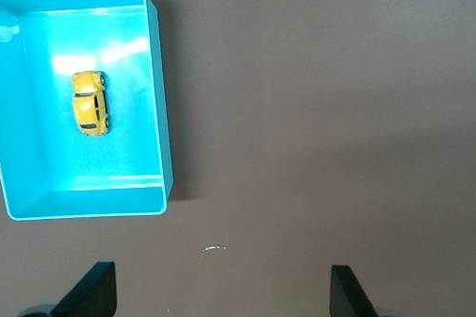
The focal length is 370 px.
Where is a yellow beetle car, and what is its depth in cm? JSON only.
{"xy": [90, 105], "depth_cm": 56.9}
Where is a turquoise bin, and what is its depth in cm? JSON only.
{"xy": [35, 37], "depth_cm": 58.2}
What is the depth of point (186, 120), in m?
0.61
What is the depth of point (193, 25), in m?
0.58
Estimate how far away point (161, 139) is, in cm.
54.9
